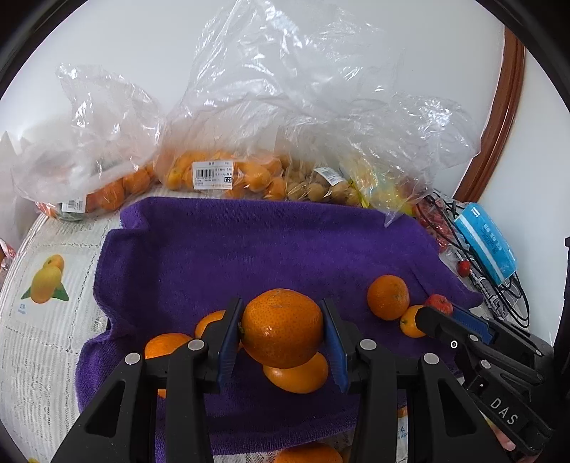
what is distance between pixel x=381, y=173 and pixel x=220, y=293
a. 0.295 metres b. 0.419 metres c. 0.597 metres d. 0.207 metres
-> d
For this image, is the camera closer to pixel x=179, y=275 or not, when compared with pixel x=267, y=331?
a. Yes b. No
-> b
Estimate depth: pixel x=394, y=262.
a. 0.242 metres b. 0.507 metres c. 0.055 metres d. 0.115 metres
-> a
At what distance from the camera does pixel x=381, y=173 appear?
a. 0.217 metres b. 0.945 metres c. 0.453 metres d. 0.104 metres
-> a
